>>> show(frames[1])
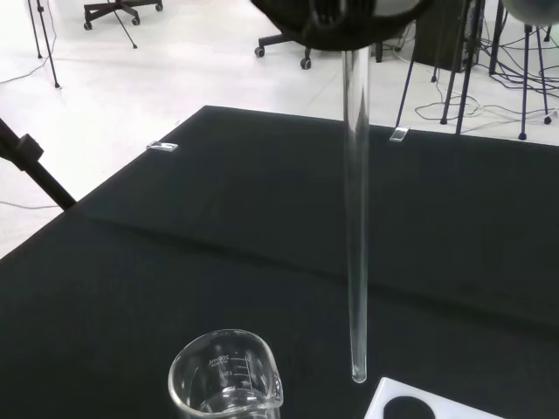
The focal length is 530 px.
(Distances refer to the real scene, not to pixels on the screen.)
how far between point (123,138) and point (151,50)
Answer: Roughly 4 ft.
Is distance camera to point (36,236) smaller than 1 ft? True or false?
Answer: False.
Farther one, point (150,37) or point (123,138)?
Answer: Point (150,37).
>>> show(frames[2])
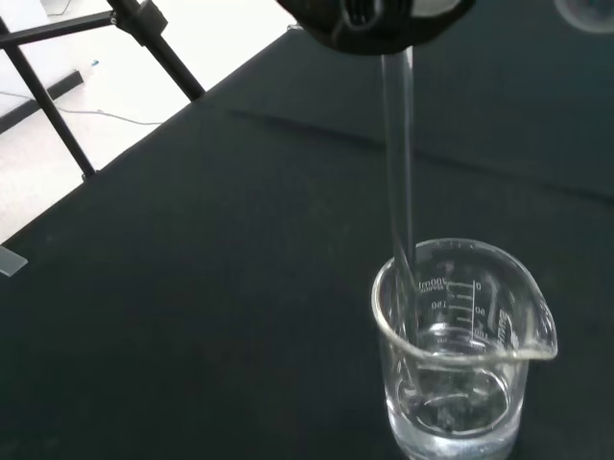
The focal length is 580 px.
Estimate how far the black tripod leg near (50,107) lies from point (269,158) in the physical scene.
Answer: Roughly 2 ft.
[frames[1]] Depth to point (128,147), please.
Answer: Roughly 8 ft.
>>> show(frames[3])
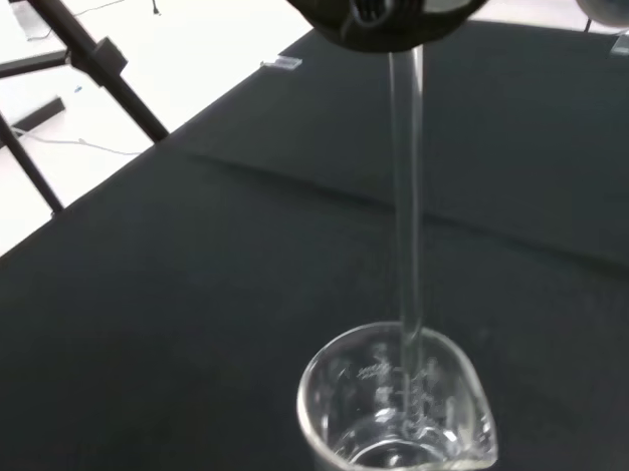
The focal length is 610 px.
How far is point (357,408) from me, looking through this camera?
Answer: Roughly 1 ft.
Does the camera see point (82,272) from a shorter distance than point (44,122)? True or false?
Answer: True.
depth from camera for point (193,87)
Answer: Roughly 8 ft.
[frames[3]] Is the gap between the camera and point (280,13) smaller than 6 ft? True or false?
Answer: False.
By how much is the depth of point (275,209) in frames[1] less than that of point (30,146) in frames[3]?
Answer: 5 ft.
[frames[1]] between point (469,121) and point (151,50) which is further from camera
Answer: Point (151,50).
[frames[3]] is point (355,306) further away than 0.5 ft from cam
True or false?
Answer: True.
